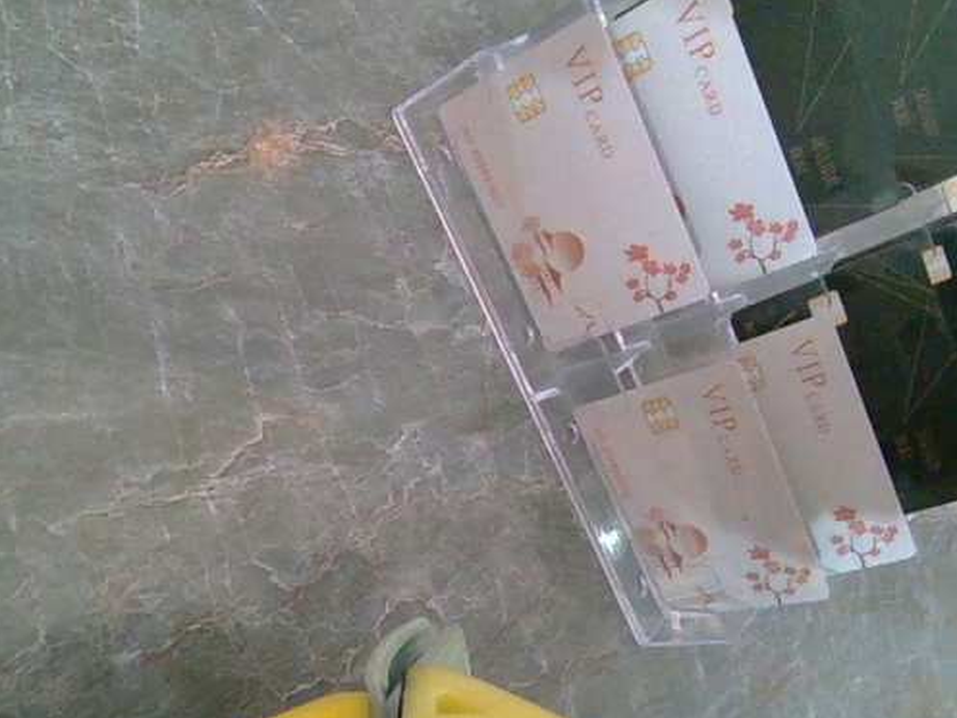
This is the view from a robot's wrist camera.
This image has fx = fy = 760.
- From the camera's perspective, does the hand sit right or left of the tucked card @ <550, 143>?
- left
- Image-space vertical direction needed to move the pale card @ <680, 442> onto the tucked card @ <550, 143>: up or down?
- up
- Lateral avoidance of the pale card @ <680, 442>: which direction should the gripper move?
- left
